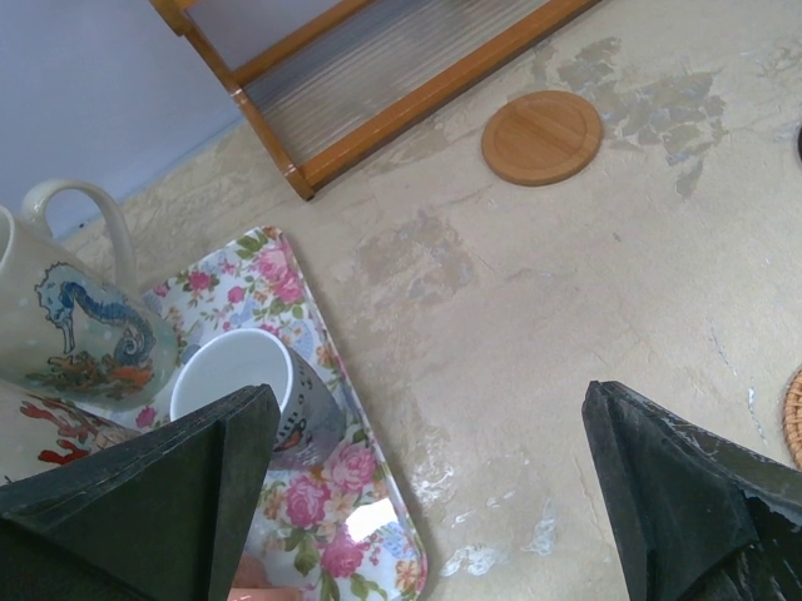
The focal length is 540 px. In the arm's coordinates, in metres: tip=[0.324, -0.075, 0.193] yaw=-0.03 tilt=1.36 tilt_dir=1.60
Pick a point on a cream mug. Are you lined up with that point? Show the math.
Cream mug: pixel (25, 318)
Going straight down, the gripper lands at: (529, 506)
Offset right in the picture ~ -0.250 m
Offset up in the picture ~ 0.086 m
Picture right, in the arm's axes = (cos(yaw), sin(yaw)) = (cos(-0.03), sin(-0.03)) = (1.000, -0.030)
Picture up, in the arm's axes = (-sin(yaw), cos(yaw)) = (0.030, 1.000)
Move = offset right * picture right + offset up * picture up = -0.250 * (1.000, -0.030) + 0.086 * (0.030, 1.000) = (-0.247, 0.093) m
New position = tip + move = (0.324, -0.075) + (-0.247, 0.093) = (0.077, 0.018) m
Distance to move = sqrt((-0.247)**2 + 0.093**2) = 0.264 m
Lined up (within 0.02 m)? 0.264 >= 0.02, so no
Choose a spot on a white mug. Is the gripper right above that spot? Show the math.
White mug: pixel (4, 432)
Going straight down, the gripper lands at: (529, 506)
Offset right in the picture ~ -0.215 m
Offset up in the picture ~ 0.018 m
Picture right, in the arm's axes = (cos(yaw), sin(yaw)) = (cos(-0.03), sin(-0.03)) = (1.000, -0.030)
Picture up, in the arm's axes = (-sin(yaw), cos(yaw)) = (0.030, 1.000)
Move = offset right * picture right + offset up * picture up = -0.215 * (1.000, -0.030) + 0.018 * (0.030, 1.000) = (-0.214, 0.024) m
New position = tip + move = (0.324, -0.075) + (-0.214, 0.024) = (0.110, -0.051) m
Distance to move = sqrt((-0.214)**2 + 0.024**2) = 0.215 m
Lined up (within 0.02 m)? 0.215 >= 0.02, so no
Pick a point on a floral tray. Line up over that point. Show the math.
Floral tray: pixel (332, 544)
Going straight down, the gripper lands at: (529, 506)
Offset right in the picture ~ -0.115 m
Offset up in the picture ~ -0.016 m
Picture right, in the arm's axes = (cos(yaw), sin(yaw)) = (cos(-0.03), sin(-0.03)) = (1.000, -0.030)
Picture up, in the arm's axes = (-sin(yaw), cos(yaw)) = (0.030, 1.000)
Move = offset right * picture right + offset up * picture up = -0.115 * (1.000, -0.030) + (-0.016) * (0.030, 1.000) = (-0.115, -0.013) m
New position = tip + move = (0.324, -0.075) + (-0.115, -0.013) = (0.209, -0.088) m
Distance to move = sqrt((-0.115)**2 + (-0.013)**2) = 0.116 m
Lined up before moving (within 0.02 m)? 0.116 >= 0.02, so no
